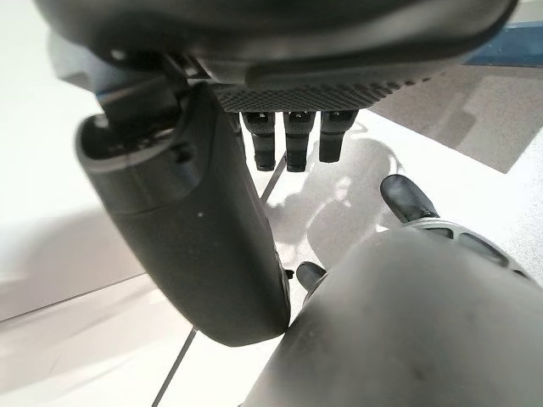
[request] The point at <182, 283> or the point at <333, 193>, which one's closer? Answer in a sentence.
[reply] The point at <182, 283> is closer.
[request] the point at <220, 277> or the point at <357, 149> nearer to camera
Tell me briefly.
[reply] The point at <220, 277>, it seems.
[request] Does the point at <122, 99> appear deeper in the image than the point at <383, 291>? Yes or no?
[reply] No.
